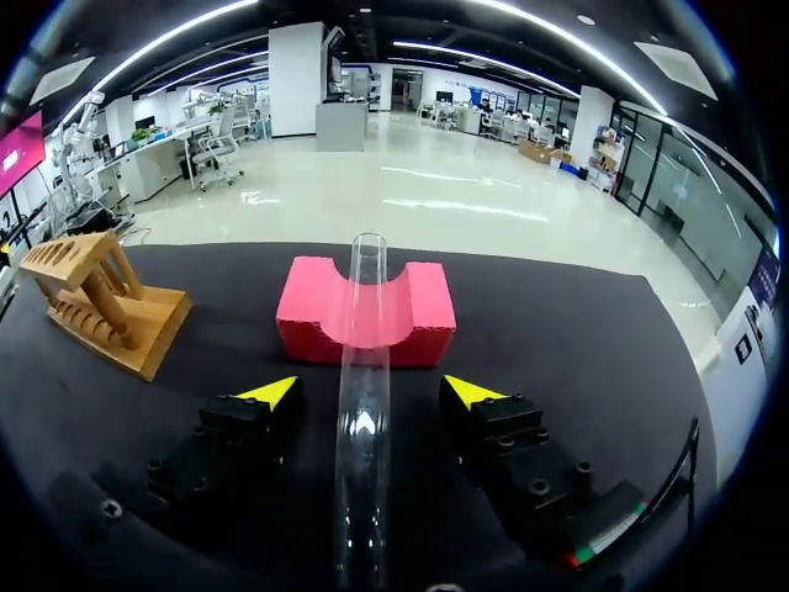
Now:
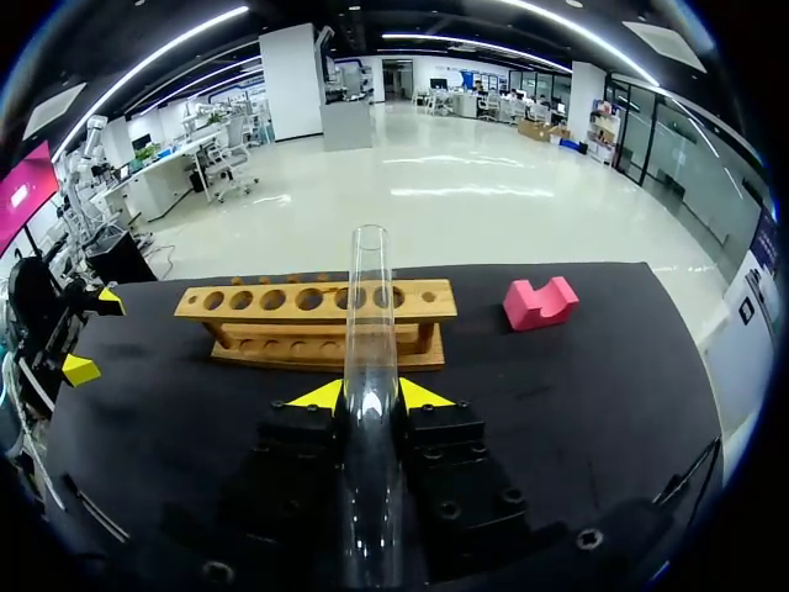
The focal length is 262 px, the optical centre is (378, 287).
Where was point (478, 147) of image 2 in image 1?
[477, 163]
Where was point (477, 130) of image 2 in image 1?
[478, 146]
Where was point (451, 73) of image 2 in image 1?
[460, 89]
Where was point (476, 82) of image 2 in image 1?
[483, 99]
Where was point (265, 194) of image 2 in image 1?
[251, 187]
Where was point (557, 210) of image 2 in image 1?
[548, 232]
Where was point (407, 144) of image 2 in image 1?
[406, 154]
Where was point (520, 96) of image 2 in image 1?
[526, 117]
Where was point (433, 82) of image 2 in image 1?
[439, 94]
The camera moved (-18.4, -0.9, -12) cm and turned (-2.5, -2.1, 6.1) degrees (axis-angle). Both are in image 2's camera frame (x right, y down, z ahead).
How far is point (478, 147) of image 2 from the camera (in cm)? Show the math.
In image 1: (477, 163)
Lens distortion: too large to triangulate
Depth: about 331.4 cm
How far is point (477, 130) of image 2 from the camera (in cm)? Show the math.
In image 1: (478, 146)
Lens distortion: too large to triangulate
Depth: about 413.5 cm
